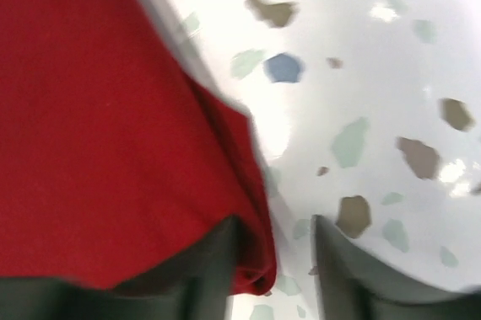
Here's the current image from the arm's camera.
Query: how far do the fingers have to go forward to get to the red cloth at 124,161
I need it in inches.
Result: 1.2 inches
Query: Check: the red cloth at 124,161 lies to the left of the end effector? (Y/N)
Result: Y
